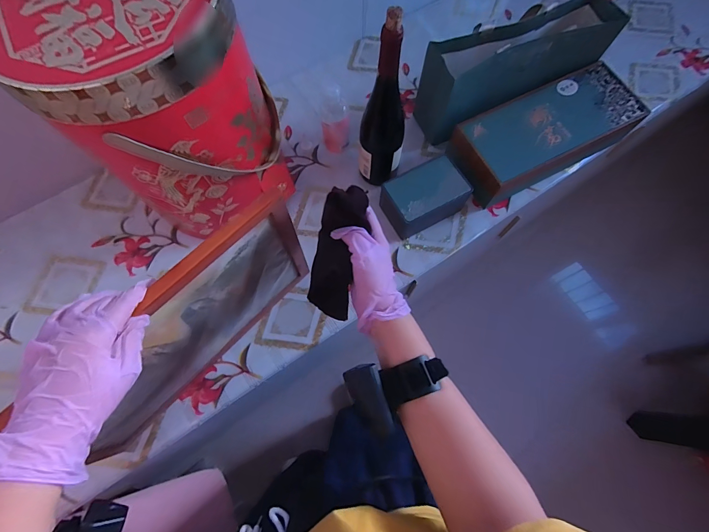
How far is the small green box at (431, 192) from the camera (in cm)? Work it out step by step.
Edges: (386, 217), (462, 176)
Physical size ≈ 16.9 cm
Size in the image = √((462 − 386)² + (217 − 176)²) = 86 px
Focal length ≈ 340 px
Distance from the camera = focal length × physical size / size in the image = 340 × 16.9 / 86 = 66.8 cm
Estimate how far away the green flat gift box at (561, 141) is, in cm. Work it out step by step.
Edges: (461, 173), (629, 88)
Physical size ≈ 38.3 cm
Size in the image = √((629 − 461)² + (173 − 88)²) = 188 px
Distance from the camera = focal length × physical size / size in the image = 340 × 38.3 / 188 = 69.3 cm
